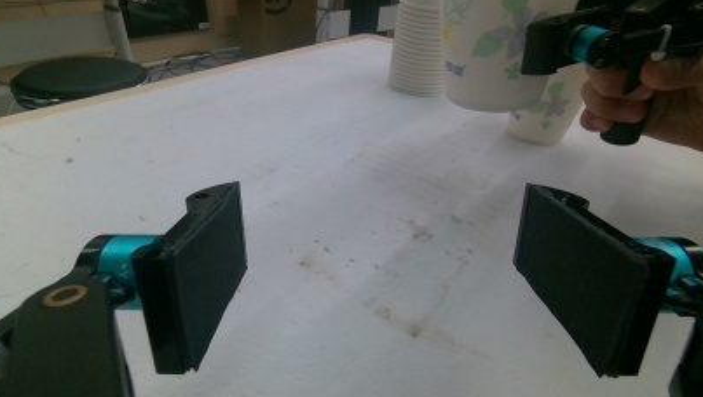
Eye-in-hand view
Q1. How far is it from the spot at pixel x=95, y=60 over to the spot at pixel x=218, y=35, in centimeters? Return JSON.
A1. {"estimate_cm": 178.1}

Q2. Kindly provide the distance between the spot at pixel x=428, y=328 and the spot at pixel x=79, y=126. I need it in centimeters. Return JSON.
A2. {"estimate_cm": 33.1}

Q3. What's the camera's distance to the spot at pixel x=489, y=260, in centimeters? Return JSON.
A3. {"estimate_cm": 22.5}

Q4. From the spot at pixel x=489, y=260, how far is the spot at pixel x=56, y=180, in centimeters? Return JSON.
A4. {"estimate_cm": 29.1}

